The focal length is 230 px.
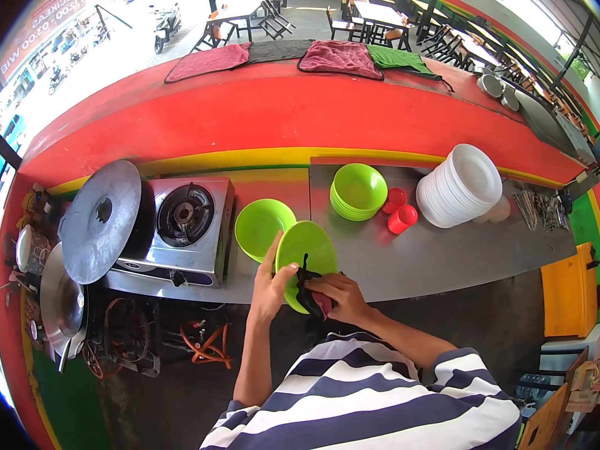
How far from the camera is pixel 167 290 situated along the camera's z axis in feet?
2.26

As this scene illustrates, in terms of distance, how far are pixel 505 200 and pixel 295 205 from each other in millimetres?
951

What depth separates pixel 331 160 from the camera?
0.80m

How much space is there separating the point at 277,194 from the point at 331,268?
0.47m

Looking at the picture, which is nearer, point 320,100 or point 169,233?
point 320,100

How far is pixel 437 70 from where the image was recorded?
59.7cm

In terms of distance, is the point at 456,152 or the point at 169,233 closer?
the point at 456,152

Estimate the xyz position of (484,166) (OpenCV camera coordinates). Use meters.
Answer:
(0.605, -0.195, 0.556)

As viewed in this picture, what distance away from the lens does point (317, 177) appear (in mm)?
845

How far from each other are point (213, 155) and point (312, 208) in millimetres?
447

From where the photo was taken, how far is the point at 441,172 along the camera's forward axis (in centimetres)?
62.8

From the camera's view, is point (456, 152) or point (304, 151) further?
point (304, 151)

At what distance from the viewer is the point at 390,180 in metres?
0.98

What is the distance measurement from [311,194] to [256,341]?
1.946 ft

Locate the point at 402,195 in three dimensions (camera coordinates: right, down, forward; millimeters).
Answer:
(350, -103, 732)

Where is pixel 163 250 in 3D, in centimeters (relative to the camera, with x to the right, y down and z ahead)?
(-44.8, 8.3, 65.7)

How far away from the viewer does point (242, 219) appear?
2.053 feet

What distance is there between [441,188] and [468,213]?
0.420ft

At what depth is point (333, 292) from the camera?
41.2cm

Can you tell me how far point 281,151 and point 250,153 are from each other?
4.78 inches

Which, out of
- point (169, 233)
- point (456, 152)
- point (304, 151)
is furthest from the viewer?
point (304, 151)

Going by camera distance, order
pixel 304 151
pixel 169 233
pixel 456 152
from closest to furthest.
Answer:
pixel 456 152, pixel 169 233, pixel 304 151

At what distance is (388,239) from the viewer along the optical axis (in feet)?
2.73
